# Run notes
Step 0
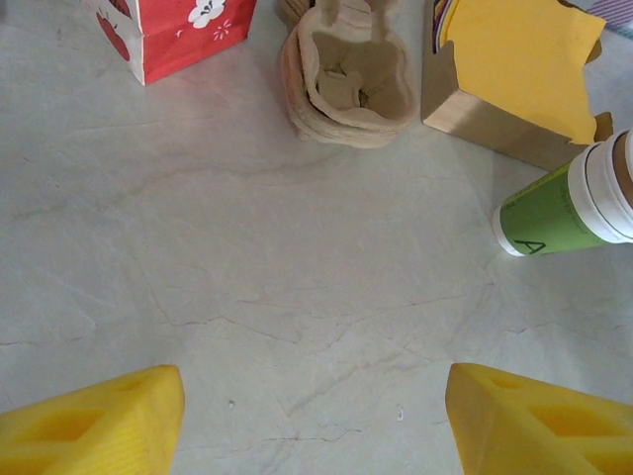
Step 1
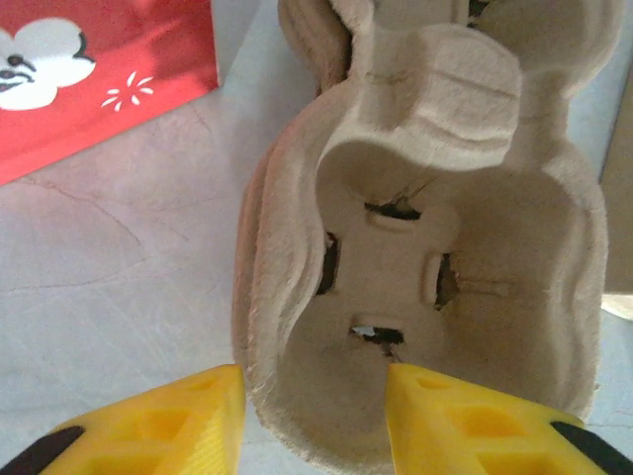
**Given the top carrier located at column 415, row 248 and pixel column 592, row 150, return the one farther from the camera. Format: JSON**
{"estimate": "pixel column 592, row 150"}

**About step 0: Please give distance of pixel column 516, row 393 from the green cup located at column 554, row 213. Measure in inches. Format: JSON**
{"estimate_in": 12}

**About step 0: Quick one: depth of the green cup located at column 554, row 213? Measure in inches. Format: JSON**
{"estimate_in": 13}

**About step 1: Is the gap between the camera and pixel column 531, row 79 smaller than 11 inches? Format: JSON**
{"estimate": true}

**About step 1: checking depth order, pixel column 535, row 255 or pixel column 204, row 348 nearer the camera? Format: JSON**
{"estimate": "pixel column 535, row 255"}

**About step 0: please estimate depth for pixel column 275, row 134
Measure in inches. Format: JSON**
{"estimate_in": 13}

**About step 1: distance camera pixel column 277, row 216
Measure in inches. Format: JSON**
{"estimate_in": 4}

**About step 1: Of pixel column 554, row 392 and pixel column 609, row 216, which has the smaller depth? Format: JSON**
{"estimate": "pixel column 554, row 392"}

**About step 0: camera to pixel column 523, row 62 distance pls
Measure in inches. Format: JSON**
{"estimate_in": 17}

